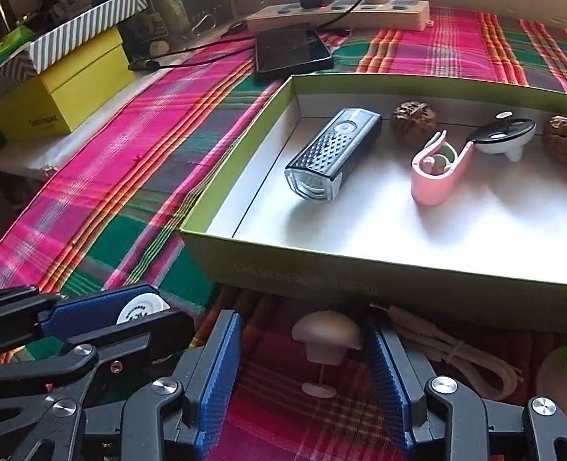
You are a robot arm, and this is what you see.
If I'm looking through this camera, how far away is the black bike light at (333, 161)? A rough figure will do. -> 168 mm
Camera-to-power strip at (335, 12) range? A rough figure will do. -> 382 mm
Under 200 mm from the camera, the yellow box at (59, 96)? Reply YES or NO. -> NO
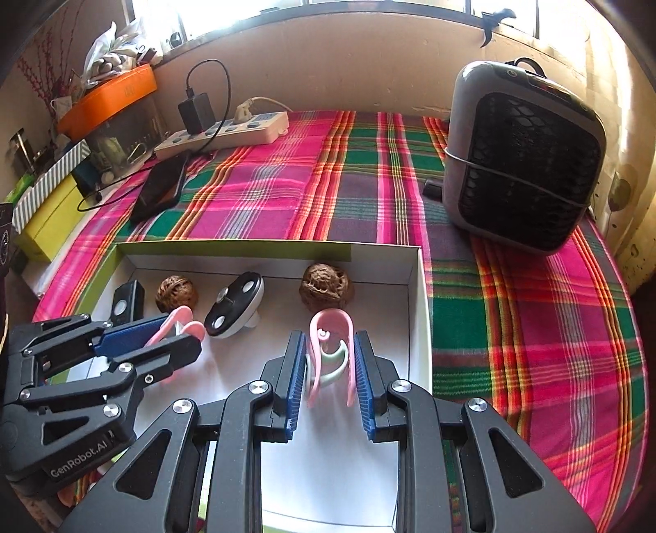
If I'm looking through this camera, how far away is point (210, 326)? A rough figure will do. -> 132 mm
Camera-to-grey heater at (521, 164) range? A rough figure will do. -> 110 mm
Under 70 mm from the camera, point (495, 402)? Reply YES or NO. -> NO
